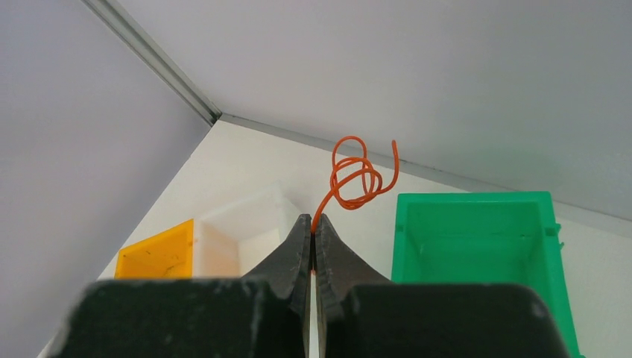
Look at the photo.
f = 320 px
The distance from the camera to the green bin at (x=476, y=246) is 31.8 cm.
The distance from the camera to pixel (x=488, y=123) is 29.6 cm.
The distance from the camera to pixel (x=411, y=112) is 34.0 cm.
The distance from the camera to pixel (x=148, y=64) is 54.2 cm.
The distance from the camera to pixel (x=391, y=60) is 29.3 cm.
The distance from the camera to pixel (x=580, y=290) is 27.5 cm.
